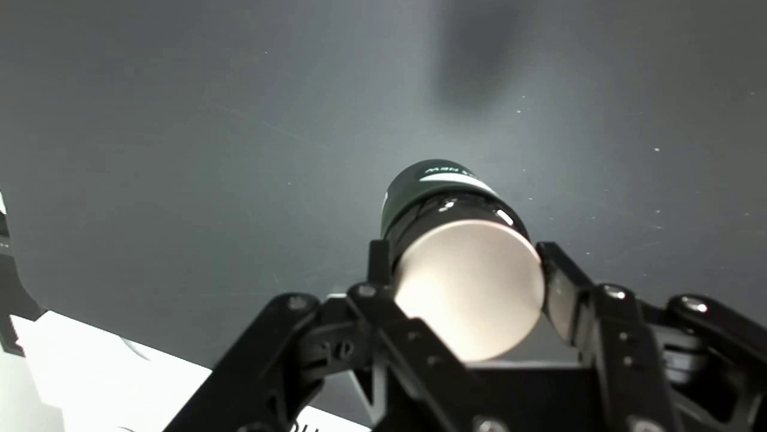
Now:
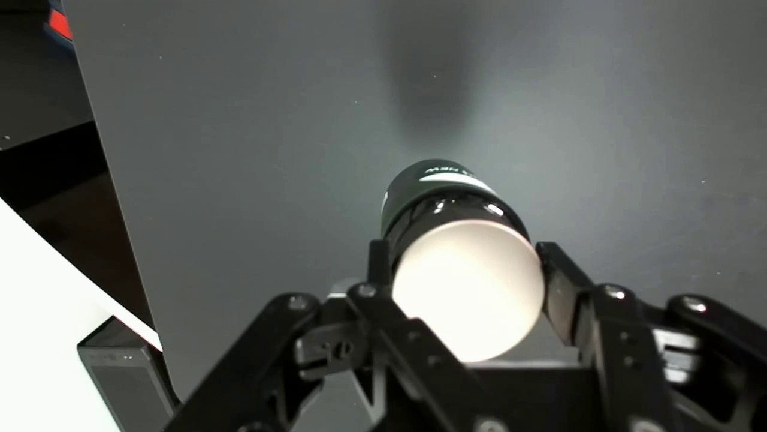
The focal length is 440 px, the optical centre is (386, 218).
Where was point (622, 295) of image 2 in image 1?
on the gripper
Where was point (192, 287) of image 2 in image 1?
[39, 184]
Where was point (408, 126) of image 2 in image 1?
[240, 87]
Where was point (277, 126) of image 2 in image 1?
[127, 55]
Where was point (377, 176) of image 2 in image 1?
[211, 124]
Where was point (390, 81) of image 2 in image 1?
[228, 44]
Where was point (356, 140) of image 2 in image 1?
[196, 87]
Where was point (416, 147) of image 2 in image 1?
[245, 107]
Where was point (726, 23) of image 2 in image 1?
[485, 71]
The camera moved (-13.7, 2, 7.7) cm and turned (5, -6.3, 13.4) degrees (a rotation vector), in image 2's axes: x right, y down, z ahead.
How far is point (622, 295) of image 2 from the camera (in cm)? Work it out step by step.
In image 1: it moves with the camera, so can't triangulate
Estimated depth ≈ 12.2 cm
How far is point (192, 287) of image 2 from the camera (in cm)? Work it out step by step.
In image 1: (39, 184)
Lens distortion: small
With the camera's turn undone = (39, 184) rotated by (-5, 6.3, -13.4) degrees = (115, 293)
Shift in x = 115 − 192 = -77 px
Pixels from centre = 115 − 386 = -271 px
Depth = (focal length × move right − pixels from centre × move ahead) ÷ shift = (440 × (-13.7) − (-271) × 7.7) ÷ (-77) = (-6028 − (-2086.7)) ÷ (-77) = -3941.3 ÷ (-77) = 51.2 cm
